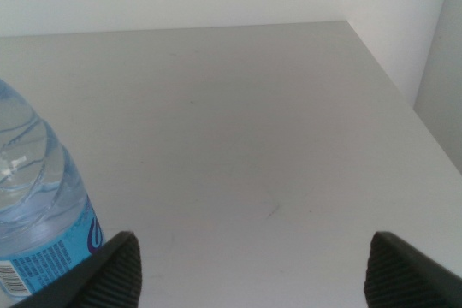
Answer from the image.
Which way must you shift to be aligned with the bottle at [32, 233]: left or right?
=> Left.
